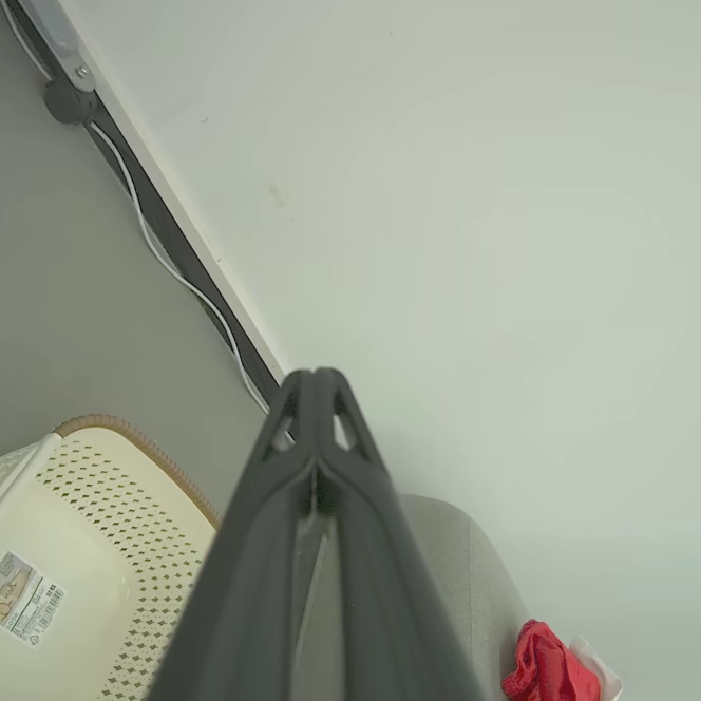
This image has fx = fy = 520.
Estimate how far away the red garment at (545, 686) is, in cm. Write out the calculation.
Actual size ≈ 10.1 cm
Opposite edges: (501, 686), (600, 686)
Apparent size = 600 - 501 = 99 px
Distance from the camera = focal length × actual size / apparent size = 520 × 10.1 / 99 = 53.1 cm
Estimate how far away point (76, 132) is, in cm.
59.8
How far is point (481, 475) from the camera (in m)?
0.83
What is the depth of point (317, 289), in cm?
69.4
